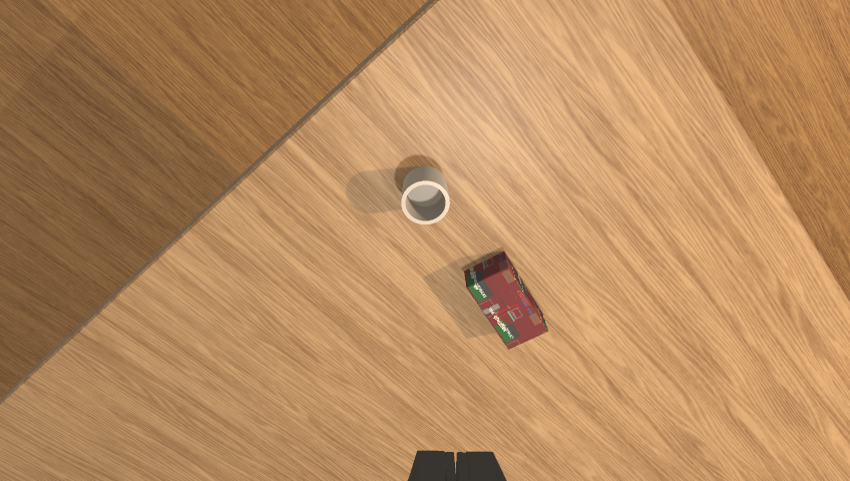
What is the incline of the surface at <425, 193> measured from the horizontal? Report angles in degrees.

0 degrees

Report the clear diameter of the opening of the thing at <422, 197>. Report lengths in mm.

31 mm

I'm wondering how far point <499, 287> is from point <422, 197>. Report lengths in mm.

100 mm

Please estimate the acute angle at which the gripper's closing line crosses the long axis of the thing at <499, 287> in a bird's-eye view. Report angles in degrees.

58 degrees

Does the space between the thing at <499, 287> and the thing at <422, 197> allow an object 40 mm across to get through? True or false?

True

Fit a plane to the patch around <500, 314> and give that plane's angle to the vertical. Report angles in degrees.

90 degrees

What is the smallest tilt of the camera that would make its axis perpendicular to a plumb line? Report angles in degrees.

60 degrees

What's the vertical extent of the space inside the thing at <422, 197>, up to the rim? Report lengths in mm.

24 mm

